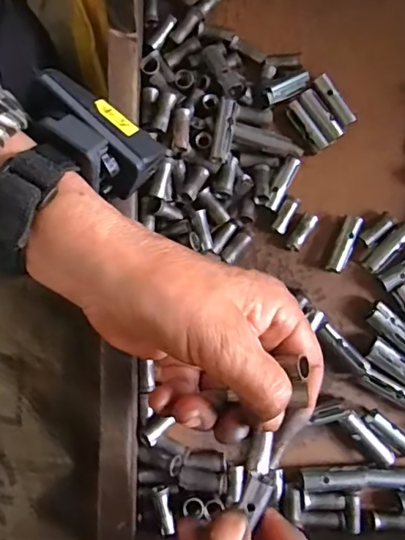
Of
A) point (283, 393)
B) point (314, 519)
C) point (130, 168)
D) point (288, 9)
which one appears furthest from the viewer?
point (288, 9)

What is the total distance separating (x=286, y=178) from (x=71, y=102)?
145mm

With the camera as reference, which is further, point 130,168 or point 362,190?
point 362,190

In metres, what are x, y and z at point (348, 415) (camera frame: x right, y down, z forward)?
(0.087, 0.086, 0.326)

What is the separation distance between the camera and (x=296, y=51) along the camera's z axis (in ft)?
1.15

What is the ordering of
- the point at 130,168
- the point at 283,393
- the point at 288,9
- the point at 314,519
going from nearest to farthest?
1. the point at 283,393
2. the point at 130,168
3. the point at 314,519
4. the point at 288,9

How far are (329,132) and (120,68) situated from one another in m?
0.14

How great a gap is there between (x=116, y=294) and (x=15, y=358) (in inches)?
5.29

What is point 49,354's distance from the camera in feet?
1.09

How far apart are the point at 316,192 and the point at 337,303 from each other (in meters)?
0.07

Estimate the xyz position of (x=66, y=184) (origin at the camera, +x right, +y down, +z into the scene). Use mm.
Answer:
(-60, -38, 233)

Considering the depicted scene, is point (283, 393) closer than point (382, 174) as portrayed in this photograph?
Yes

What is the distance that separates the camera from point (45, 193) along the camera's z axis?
0.23 metres

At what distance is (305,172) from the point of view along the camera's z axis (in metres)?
0.35

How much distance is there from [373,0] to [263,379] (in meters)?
0.28

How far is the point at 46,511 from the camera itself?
0.32 meters

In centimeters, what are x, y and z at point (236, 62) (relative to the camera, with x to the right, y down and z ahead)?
(2.2, -13.6, 34.6)

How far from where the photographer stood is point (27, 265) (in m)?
0.25

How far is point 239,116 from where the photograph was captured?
1.089 feet

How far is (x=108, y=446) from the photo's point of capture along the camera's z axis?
27.6cm

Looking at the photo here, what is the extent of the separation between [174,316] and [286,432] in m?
0.08

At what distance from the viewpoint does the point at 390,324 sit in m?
0.33

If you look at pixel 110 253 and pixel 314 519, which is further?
pixel 314 519
